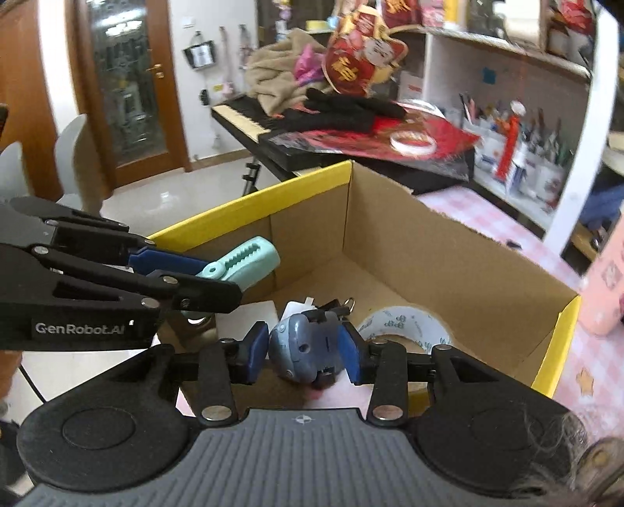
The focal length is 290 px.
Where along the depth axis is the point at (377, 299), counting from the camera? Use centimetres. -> 28.1cm
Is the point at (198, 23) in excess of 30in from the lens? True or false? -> true
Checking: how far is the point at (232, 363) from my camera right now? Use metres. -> 0.092m
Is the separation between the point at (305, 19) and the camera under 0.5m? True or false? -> false
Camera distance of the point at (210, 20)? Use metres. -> 1.577m
